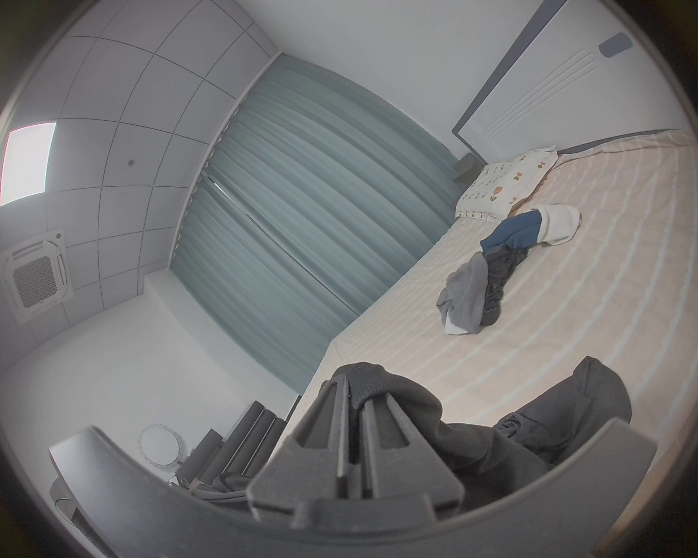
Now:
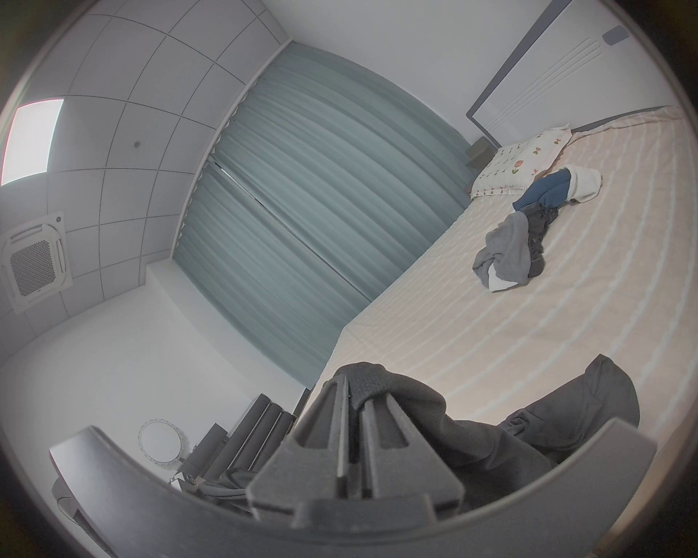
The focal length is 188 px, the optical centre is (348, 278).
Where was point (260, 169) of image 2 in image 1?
[251, 185]
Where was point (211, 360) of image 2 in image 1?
[207, 368]
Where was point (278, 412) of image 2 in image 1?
[271, 418]
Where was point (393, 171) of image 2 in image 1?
[379, 188]
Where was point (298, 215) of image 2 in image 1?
[287, 231]
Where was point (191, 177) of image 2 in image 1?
[186, 191]
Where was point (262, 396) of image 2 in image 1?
[256, 403]
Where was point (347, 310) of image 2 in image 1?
[336, 323]
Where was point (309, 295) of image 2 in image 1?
[299, 308]
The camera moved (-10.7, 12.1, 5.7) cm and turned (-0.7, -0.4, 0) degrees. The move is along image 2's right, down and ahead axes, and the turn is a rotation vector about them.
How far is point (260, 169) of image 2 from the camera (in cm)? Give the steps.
Same point in image 1: (251, 185)
Lens distortion: too large to triangulate
Estimated depth ≈ 164.3 cm
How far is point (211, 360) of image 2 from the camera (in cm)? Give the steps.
Same point in image 1: (207, 368)
Lens distortion: too large to triangulate
Estimated depth ≈ 201.7 cm
